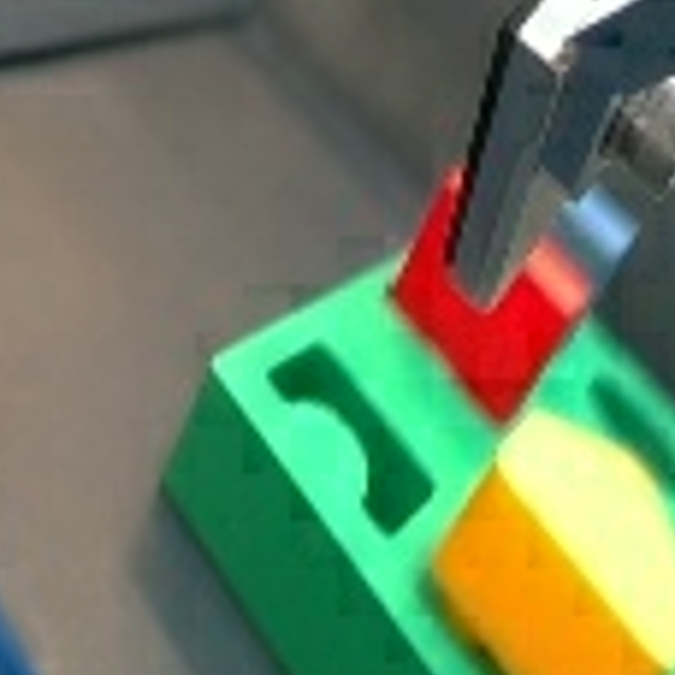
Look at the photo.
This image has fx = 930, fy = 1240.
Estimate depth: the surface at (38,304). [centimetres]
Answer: 37.2 centimetres.
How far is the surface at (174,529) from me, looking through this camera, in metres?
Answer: 0.346 metres.
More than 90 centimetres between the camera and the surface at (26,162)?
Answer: No.
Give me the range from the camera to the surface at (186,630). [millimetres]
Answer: 324 millimetres.
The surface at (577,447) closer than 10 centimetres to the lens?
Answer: No.
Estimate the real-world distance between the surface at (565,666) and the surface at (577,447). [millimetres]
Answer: 53 millimetres.
